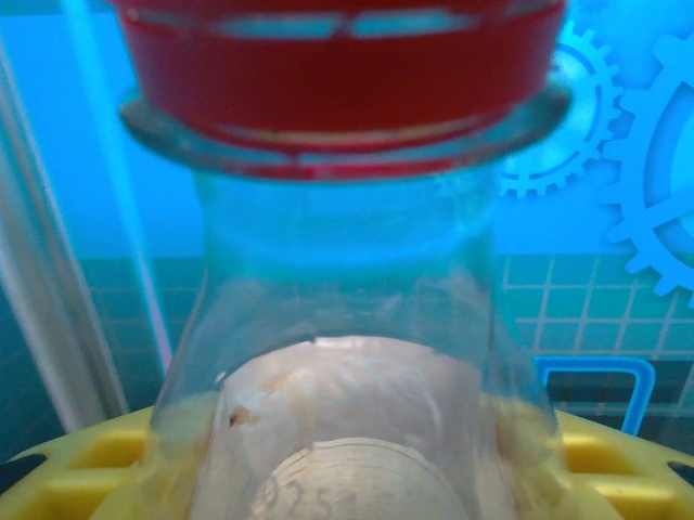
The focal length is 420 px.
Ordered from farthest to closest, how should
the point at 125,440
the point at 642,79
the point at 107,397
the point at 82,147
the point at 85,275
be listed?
the point at 107,397 → the point at 85,275 → the point at 82,147 → the point at 642,79 → the point at 125,440

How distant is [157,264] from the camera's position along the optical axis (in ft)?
1.244

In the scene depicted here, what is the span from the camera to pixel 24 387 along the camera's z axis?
364mm

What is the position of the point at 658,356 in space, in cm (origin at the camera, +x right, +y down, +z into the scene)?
(29.3, 9.2, 39.3)

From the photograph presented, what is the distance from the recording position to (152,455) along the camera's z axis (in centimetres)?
6.5

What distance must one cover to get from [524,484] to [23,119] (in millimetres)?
405

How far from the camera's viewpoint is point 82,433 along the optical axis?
7.0cm

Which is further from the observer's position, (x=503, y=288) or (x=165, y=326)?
(x=165, y=326)

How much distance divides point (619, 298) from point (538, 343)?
0.080 metres

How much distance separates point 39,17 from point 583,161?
0.415m

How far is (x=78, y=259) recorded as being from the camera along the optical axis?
0.382 m

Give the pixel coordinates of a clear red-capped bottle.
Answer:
[336,271]

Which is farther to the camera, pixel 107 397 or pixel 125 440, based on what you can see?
pixel 107 397

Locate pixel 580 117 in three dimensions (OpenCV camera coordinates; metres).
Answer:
(0.174, -0.105, 0.310)

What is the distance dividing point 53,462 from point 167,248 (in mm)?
333

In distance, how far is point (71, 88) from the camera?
1.030ft

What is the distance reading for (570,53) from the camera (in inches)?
11.54

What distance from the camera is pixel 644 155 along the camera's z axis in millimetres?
319
